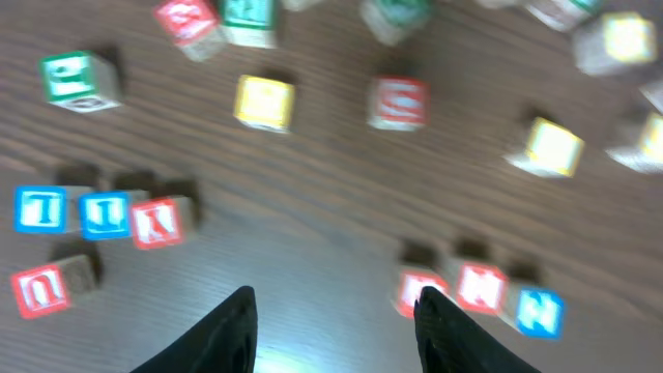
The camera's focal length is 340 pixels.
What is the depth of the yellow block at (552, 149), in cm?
25.3
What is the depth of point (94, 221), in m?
0.221
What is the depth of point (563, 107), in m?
0.275
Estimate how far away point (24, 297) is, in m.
0.218
